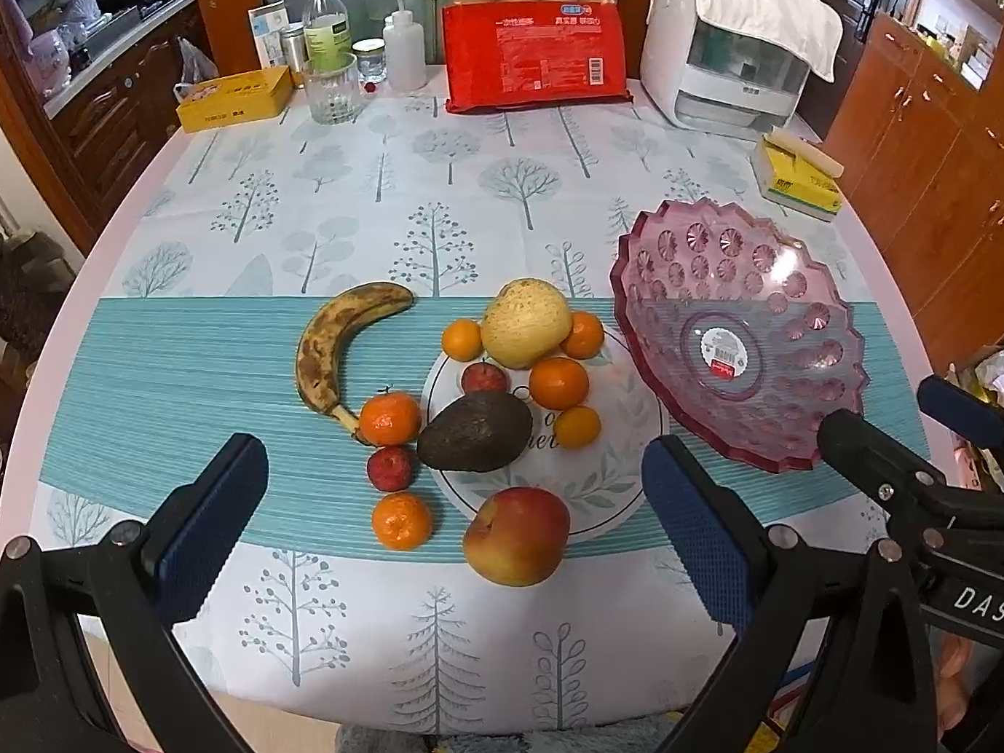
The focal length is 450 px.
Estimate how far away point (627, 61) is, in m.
0.67
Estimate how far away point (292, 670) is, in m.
0.23
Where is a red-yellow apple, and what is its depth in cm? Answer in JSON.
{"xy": [515, 542], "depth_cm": 23.9}
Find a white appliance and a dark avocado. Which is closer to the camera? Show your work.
White appliance: at (713, 79), depth ≈ 50.0 cm
Dark avocado: at (482, 430), depth ≈ 29.5 cm
Comparison: 29.5 < 50.0
Answer: dark avocado
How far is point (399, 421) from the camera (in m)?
0.31
